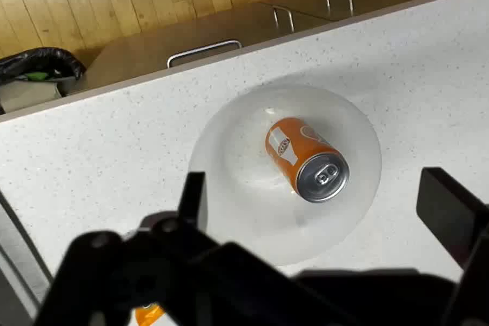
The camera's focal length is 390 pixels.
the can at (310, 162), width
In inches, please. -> 2.0 inches
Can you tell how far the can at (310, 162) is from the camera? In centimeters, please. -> 36.3 centimeters
